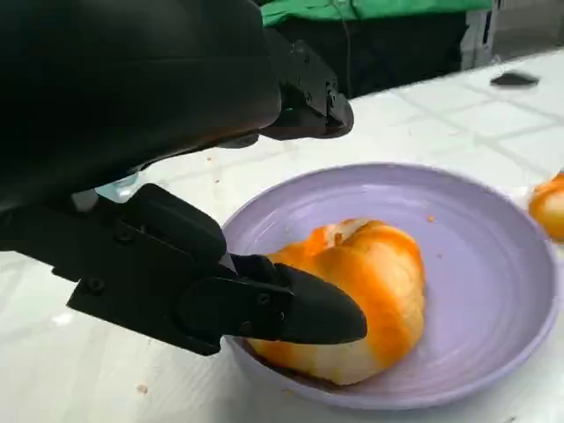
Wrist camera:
Locate the plate and estimate the distance from the camera (cm).
=> <481, 265>, 21.3 centimeters
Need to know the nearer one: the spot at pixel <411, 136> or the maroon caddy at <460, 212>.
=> maroon caddy not visible
need distance the spot at pixel <267, 330> to the spot at pixel <196, 310>
Use cm. Just the number.
=> 2.2
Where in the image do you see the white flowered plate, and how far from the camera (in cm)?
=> not in view
